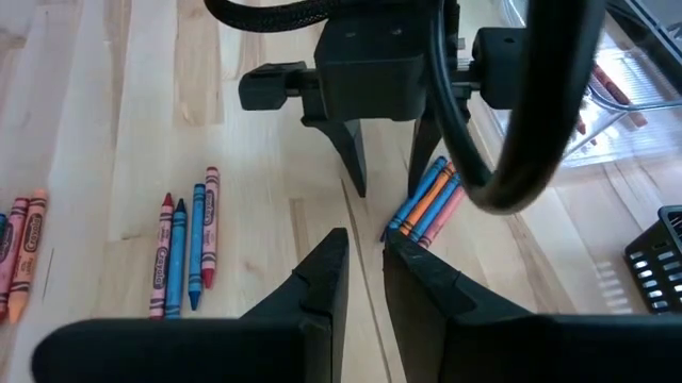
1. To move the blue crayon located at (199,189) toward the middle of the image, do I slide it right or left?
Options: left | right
right
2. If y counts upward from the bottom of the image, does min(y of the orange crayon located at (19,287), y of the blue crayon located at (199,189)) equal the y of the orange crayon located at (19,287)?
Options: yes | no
yes
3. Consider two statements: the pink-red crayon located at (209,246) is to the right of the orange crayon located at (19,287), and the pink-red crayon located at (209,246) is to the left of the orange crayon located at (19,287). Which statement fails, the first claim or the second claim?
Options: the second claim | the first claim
the second claim
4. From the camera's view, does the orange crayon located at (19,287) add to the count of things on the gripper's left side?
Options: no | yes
yes
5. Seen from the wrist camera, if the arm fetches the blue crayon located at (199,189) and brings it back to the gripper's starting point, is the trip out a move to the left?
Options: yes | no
yes
